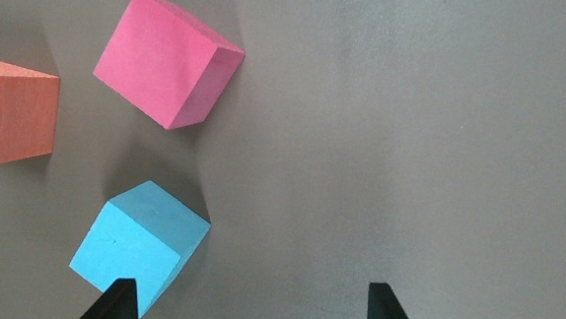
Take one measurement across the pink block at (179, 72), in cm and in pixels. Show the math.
Actual size ~ 7.9 cm
Opposite edges: (115, 30), (218, 97)
Size in pixels = sqrt((218 - 115)**2 + (97 - 30)**2) = 123 px
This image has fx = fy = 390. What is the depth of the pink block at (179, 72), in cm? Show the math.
Depth = focal length * actual size / size in pixels = 390 * 7.9 / 123 = 25.0 cm
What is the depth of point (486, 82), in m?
0.259
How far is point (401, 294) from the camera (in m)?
0.292
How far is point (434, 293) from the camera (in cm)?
28.8
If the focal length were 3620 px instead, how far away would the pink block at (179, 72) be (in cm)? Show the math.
Depth = focal length * actual size / size in pixels = 3620 * 7.9 / 123 = 232.5 cm
